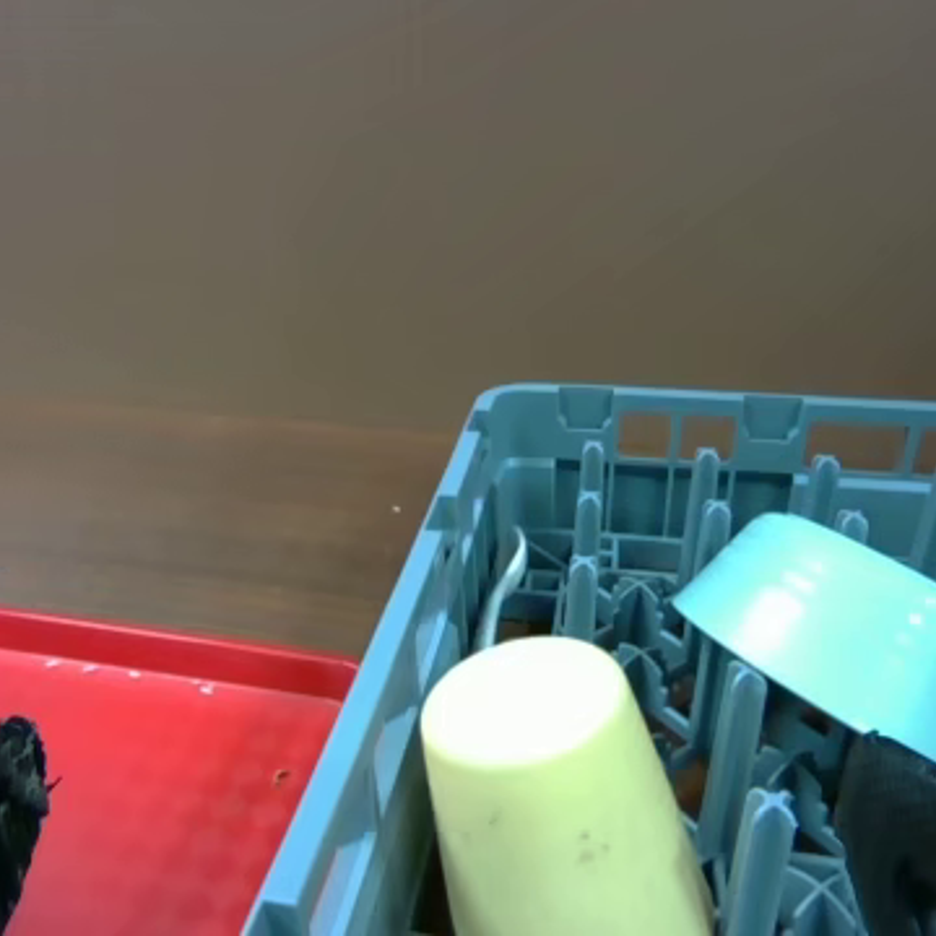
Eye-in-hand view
Input: pointing line of jaws within 5 cm of the yellow cup near (570, 861)
Yes or no?
Output: no
Input: Camera distance of the yellow cup near (570, 861)? Report lengths in centimetres. No need to be exact.
Output: Its depth is about 21 cm.
